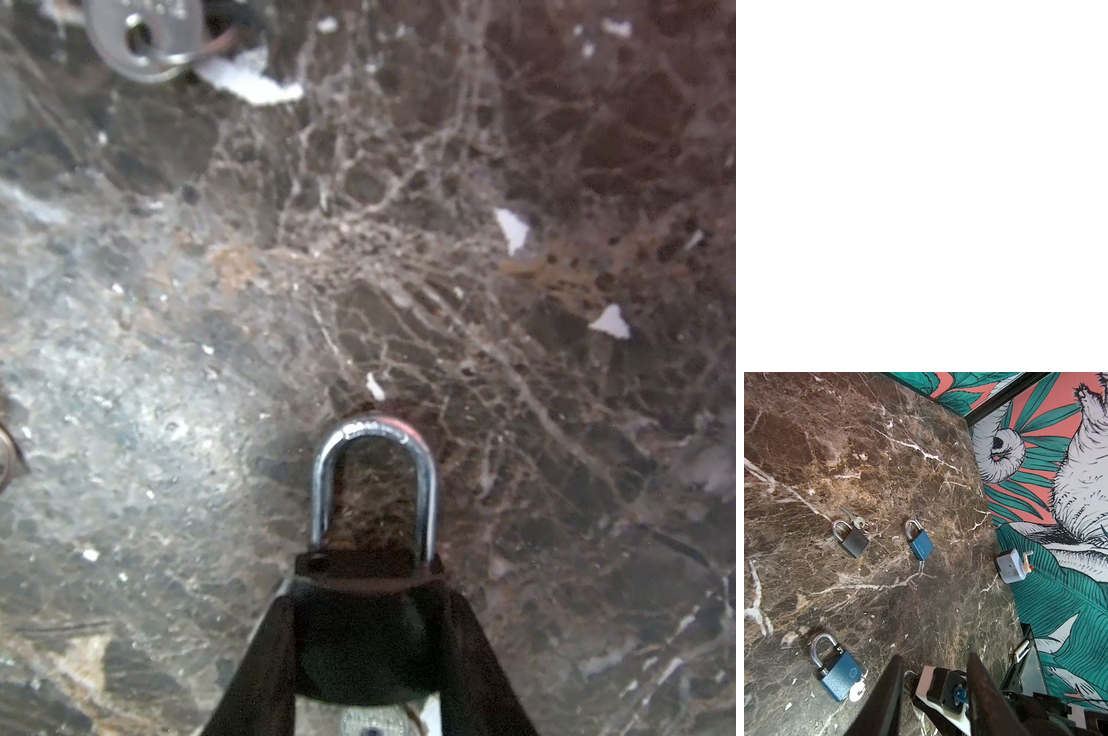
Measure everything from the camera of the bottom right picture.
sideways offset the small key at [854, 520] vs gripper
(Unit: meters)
I'd say 0.109 meters left.

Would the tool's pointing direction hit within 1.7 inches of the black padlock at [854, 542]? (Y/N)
N

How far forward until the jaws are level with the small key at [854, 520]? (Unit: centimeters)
21.8 centimeters ahead.

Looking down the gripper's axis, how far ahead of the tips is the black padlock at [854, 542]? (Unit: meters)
0.190 meters or so.

